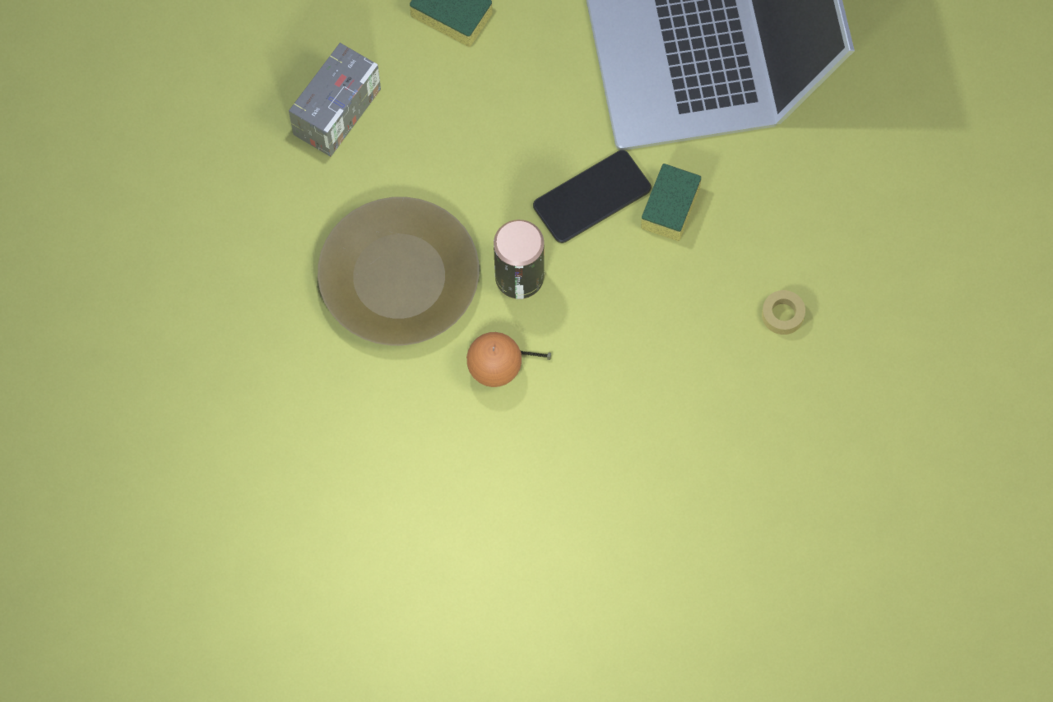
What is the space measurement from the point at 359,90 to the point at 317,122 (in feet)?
0.241

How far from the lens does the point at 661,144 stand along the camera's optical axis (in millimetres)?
3597

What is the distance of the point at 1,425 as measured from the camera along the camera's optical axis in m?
3.457

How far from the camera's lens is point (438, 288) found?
352.0 centimetres

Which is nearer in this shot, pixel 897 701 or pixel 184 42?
pixel 897 701

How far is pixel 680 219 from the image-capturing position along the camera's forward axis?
3.517 m

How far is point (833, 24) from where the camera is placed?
3461 millimetres

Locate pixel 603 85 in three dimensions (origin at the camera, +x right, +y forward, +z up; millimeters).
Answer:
(106, 3628, 368)

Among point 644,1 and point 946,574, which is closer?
point 946,574

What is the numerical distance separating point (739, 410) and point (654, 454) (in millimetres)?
129

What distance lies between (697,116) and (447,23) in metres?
0.369

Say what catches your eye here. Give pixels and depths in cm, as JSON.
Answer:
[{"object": "plate", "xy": [398, 270], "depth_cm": 353.0}, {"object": "sponge", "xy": [670, 202], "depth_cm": 352.5}]

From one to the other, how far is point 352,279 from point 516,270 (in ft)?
0.802

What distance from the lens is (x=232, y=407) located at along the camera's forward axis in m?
3.465

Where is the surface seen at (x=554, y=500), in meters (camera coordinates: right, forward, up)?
(0.037, 3.416, -0.195)

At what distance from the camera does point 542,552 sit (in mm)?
3390

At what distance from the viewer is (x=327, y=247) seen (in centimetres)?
352.3
